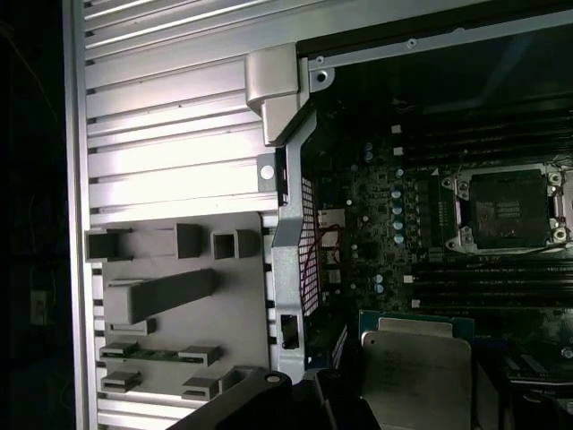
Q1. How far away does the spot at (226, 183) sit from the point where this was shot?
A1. 0.358 meters

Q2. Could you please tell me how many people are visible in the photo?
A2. There are no people visible in the photo.

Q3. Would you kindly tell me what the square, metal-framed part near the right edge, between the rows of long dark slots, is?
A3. It is a processor socket on a computer motherboard.

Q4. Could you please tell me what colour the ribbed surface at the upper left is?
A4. Silver or light grey.

